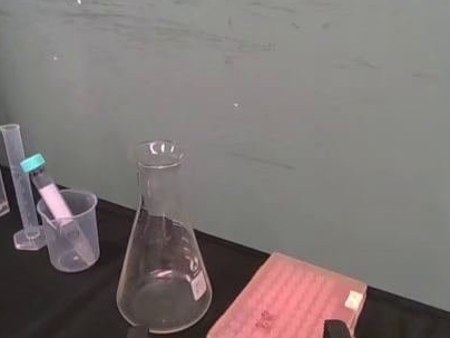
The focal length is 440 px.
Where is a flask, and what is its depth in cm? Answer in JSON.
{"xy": [164, 244], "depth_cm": 35.0}
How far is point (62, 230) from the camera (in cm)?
41.5
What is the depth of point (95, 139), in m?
0.92
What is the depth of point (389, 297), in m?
0.42
